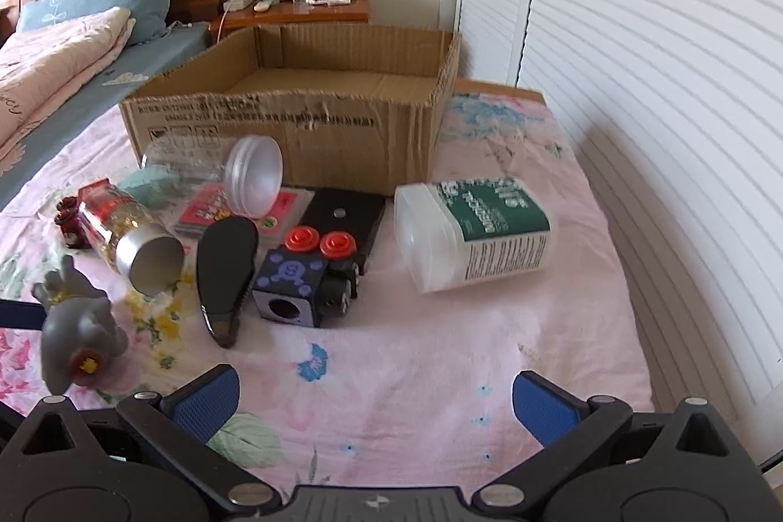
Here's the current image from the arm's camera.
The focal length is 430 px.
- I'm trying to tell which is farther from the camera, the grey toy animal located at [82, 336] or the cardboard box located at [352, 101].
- The cardboard box
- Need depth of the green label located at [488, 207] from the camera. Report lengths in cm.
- Approx. 23.2 centimeters
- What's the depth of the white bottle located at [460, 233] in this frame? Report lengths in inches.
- Approx. 8.5 inches
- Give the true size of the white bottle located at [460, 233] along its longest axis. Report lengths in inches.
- Approx. 3.6 inches
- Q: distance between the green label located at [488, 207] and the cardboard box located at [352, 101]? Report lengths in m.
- Approx. 0.107 meters
